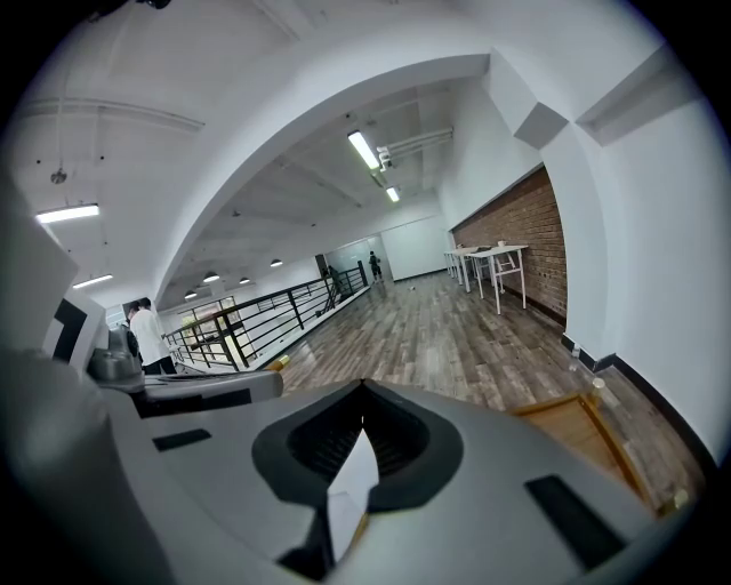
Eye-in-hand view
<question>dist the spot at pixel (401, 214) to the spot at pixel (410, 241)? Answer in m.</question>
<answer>0.874m</answer>
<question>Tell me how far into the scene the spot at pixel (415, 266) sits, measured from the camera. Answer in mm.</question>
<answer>5081mm</answer>
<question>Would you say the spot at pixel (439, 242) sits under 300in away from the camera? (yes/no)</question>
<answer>yes</answer>
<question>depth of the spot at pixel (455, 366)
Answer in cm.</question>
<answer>127.1cm</answer>
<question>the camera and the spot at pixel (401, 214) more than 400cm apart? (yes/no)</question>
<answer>yes</answer>
